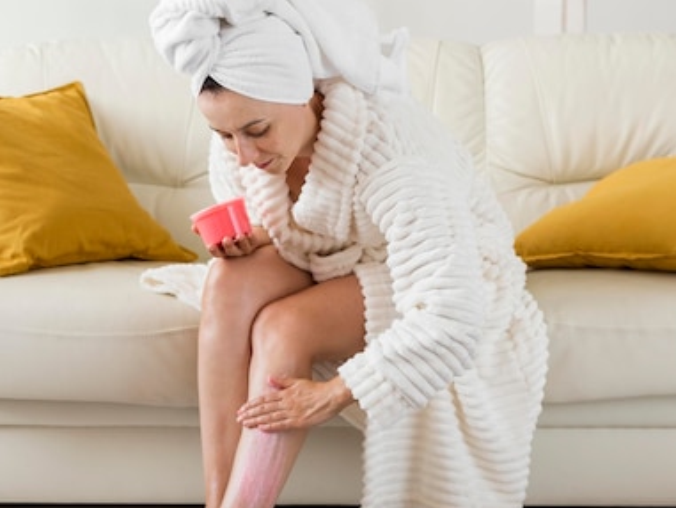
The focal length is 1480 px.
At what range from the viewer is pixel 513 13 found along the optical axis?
4.15 m

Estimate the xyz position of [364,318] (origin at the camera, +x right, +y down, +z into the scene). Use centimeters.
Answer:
(4, 9, 216)

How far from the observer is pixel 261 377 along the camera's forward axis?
2078 mm

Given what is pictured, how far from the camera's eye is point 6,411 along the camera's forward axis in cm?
236

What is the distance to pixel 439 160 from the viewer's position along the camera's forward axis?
6.99ft

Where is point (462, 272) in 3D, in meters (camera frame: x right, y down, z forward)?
(0.16, 0.02, 1.97)

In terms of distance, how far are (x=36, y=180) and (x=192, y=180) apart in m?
0.40

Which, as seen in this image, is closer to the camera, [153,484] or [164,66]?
[153,484]

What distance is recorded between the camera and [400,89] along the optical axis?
7.04 feet

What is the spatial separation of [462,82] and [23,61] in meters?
0.89

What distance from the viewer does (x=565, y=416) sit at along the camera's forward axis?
93.0 inches

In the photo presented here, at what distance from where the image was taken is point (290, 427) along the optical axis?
6.62ft

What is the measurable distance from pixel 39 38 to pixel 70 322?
202 cm

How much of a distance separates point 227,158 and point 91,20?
2023mm

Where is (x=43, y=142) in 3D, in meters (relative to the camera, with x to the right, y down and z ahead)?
(-0.54, -0.20, 2.69)

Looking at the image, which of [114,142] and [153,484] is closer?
[153,484]

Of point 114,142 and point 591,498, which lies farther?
point 114,142

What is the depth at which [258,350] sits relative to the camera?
2.10m

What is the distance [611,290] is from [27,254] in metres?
0.98

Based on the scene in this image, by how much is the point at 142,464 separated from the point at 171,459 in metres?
0.05

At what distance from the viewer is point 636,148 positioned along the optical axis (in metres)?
2.91
